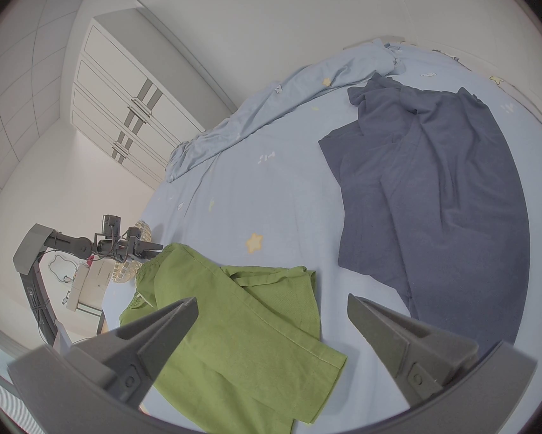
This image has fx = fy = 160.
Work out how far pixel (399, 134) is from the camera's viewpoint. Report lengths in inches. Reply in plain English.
The scene depth at pixel (399, 134) is 8.3 inches.
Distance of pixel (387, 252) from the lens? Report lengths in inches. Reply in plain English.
The depth of pixel (387, 252) is 5.9 inches.
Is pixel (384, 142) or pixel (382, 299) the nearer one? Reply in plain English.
From the camera's viewpoint, the closer of pixel (384, 142) and pixel (382, 299) is pixel (382, 299).
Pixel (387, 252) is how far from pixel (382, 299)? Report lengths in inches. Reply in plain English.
Straight-line distance, pixel (382, 299) to pixel (387, 252): 1.9 inches.
